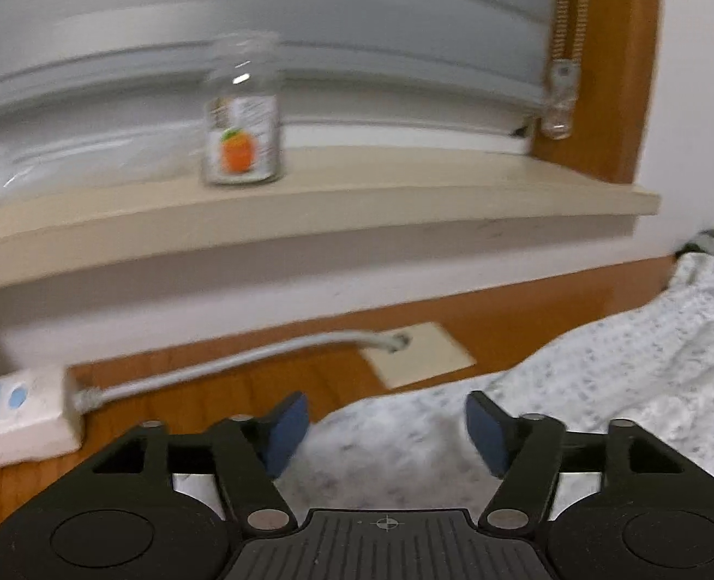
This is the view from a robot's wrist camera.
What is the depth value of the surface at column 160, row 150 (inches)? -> 9.4 inches
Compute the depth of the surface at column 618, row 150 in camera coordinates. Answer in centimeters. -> 35.5 centimeters
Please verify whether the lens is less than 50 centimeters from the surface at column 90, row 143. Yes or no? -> yes
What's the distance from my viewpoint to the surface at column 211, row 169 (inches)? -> 8.3 inches
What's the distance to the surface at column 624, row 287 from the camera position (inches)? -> 16.1 inches
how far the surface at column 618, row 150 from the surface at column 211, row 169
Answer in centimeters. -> 39.3 centimeters
